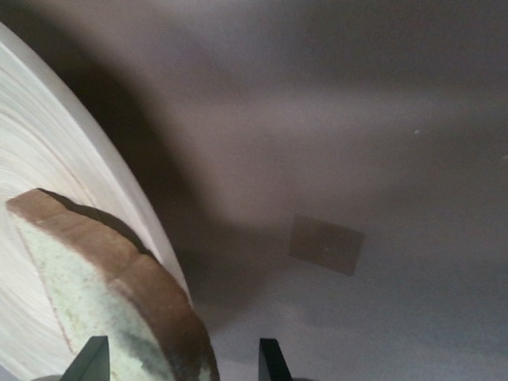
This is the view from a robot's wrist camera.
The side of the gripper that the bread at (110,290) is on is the left.
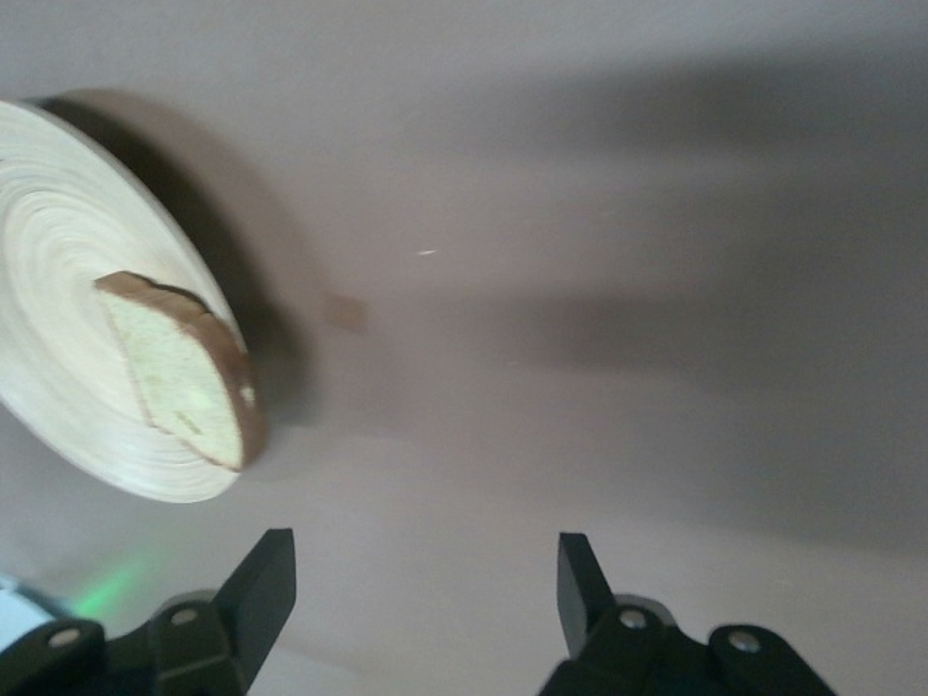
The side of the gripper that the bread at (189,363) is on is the left.
